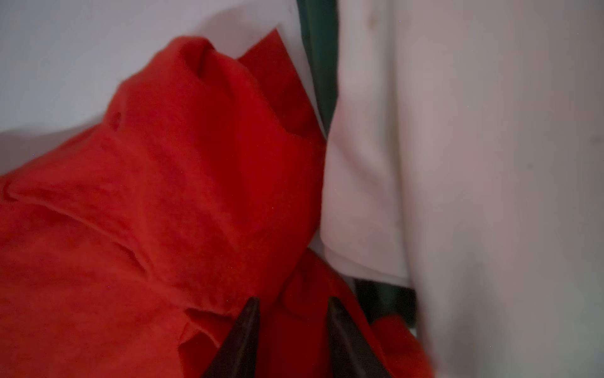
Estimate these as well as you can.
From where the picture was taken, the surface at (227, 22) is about 122 millimeters away.
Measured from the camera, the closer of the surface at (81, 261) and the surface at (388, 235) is the surface at (388, 235).
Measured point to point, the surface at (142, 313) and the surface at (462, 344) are 161 millimeters apart.
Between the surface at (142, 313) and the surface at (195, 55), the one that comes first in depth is the surface at (195, 55).
